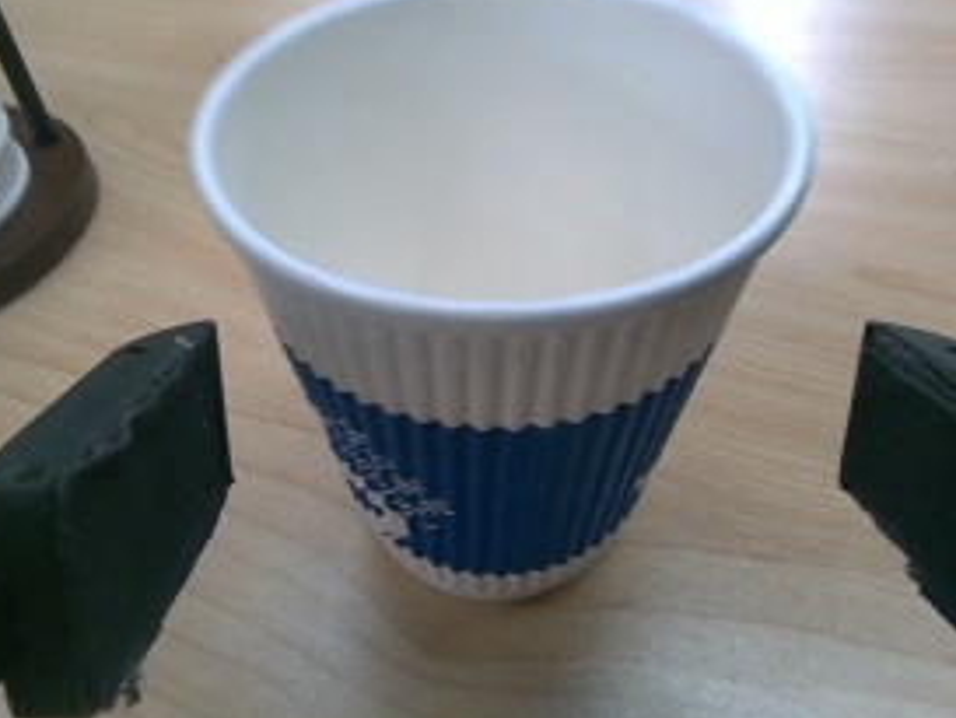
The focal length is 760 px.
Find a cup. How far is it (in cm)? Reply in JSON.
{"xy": [499, 173], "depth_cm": 14.4}
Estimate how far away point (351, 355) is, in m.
0.09
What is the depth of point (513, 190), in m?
0.15
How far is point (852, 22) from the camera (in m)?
0.30
